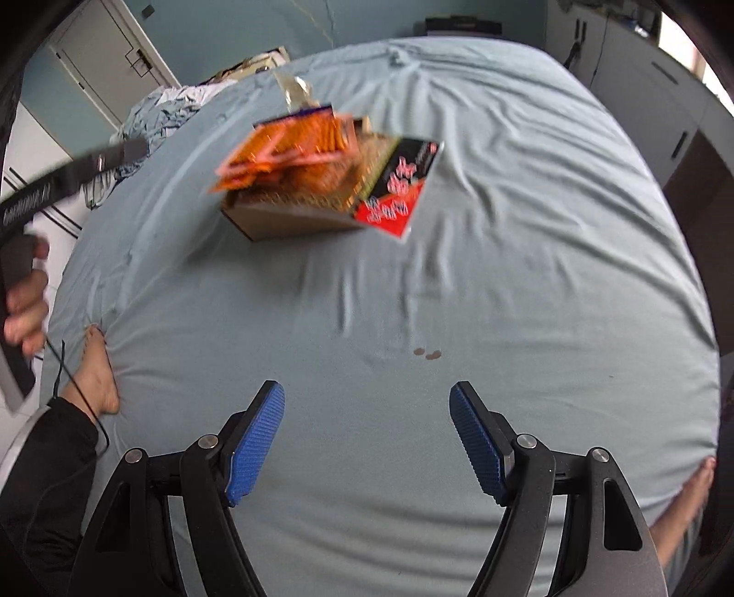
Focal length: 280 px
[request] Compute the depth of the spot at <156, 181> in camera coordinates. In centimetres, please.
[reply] 51.5 cm.
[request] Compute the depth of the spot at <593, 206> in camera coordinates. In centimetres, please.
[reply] 25.2 cm.
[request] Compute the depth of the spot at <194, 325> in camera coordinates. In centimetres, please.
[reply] 31.7 cm.
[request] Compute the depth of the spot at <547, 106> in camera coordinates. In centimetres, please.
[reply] 33.0 cm.
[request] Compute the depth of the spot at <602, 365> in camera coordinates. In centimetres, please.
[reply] 19.8 cm.
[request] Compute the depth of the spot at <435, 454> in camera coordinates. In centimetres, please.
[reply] 21.4 cm.
